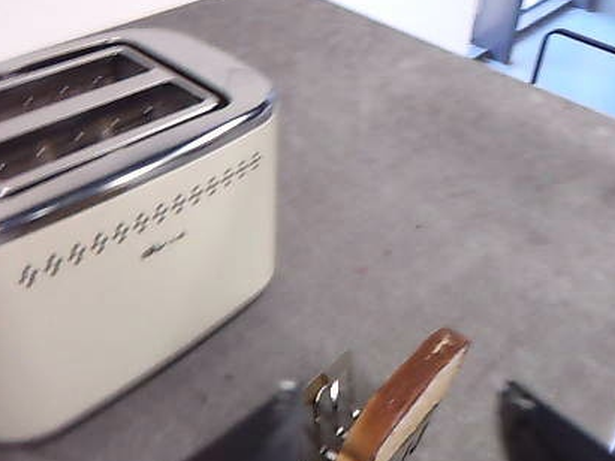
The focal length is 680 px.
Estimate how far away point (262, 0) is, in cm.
102.5
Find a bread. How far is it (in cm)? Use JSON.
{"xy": [388, 427], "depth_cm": 31.9}
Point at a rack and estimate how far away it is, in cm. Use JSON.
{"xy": [319, 418], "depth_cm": 48.1}
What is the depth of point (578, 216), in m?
0.716
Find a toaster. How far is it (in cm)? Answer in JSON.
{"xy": [95, 237], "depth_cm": 37.1}
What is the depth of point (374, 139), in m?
0.777
